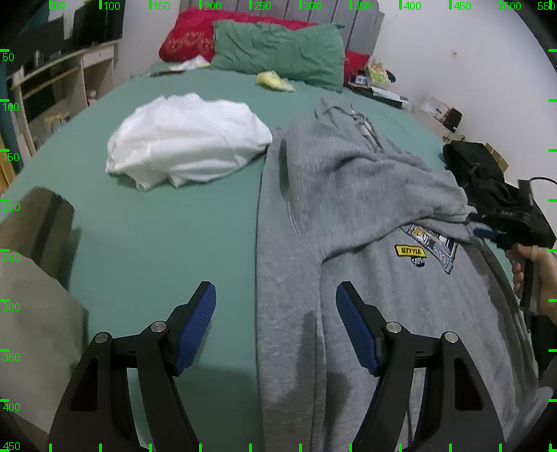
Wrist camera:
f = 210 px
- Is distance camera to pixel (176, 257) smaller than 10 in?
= yes
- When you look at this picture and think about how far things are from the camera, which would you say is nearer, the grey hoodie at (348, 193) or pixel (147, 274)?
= pixel (147, 274)
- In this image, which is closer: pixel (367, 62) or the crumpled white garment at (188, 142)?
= crumpled white garment at (188, 142)
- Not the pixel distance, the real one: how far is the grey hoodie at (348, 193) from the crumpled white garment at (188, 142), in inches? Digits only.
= 7.7
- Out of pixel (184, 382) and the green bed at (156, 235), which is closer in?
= pixel (184, 382)
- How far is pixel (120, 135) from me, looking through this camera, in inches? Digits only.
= 8.3
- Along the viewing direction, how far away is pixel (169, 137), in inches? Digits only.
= 8.5
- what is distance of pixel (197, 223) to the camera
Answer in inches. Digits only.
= 8.3
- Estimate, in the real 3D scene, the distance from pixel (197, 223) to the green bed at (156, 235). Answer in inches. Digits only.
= 1.8
